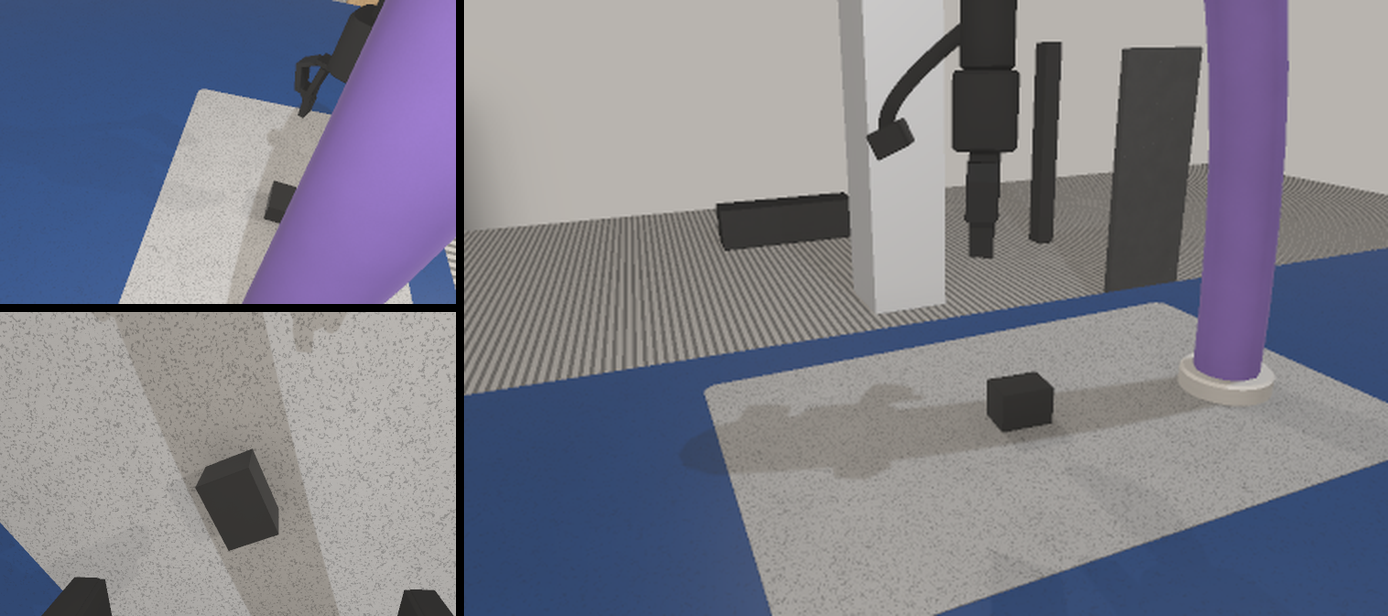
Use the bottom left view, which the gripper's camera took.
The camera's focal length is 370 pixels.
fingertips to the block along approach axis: 12.8 cm
